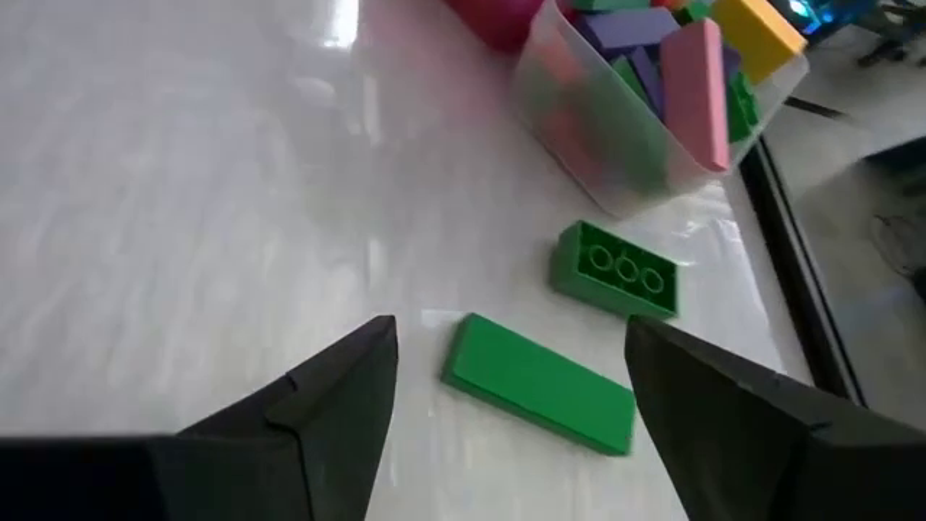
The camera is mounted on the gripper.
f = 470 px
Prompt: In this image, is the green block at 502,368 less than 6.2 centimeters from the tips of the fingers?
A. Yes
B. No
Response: B

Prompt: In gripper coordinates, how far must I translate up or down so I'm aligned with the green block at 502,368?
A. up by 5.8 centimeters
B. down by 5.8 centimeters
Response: B

